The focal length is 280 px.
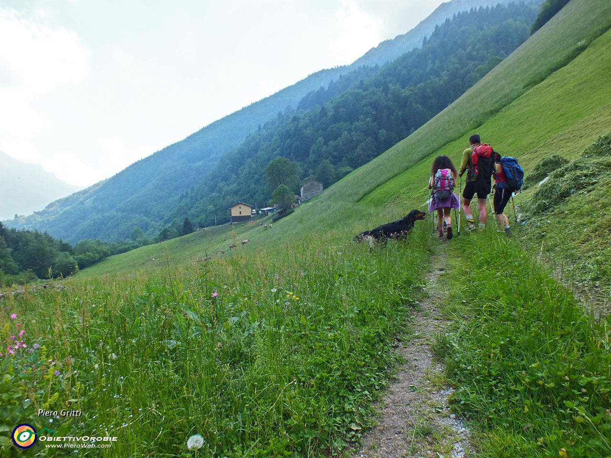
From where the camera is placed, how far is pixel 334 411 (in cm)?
279

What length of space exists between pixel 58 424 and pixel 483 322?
174 inches

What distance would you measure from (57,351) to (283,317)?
2.57 m

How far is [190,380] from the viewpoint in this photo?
277cm

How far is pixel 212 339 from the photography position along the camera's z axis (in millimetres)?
3457

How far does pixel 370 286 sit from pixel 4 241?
93338 millimetres

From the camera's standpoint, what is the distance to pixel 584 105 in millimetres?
16516

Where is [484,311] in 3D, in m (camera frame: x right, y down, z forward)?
(2.45, 1.13, 3.84)

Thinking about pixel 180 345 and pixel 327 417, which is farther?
pixel 180 345

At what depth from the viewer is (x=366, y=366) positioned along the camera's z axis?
3.42 meters

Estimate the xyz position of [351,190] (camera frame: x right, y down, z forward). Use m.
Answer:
(6.05, -5.05, 37.03)

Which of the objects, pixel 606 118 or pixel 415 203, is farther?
pixel 415 203

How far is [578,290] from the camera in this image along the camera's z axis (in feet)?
12.5

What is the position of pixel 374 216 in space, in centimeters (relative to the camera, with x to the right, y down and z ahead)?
(451, -82, 1830)

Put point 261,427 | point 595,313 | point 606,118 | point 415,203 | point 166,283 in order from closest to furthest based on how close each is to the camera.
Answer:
point 261,427, point 595,313, point 166,283, point 606,118, point 415,203

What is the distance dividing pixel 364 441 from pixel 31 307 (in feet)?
20.8

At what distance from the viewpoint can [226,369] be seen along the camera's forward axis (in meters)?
3.01

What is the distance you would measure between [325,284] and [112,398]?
3.63 meters

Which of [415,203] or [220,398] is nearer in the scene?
[220,398]

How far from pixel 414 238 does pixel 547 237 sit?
3.19 meters

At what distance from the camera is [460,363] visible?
10.3 ft

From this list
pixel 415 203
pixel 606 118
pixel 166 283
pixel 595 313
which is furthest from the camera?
pixel 415 203

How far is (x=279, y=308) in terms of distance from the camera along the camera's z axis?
425 cm
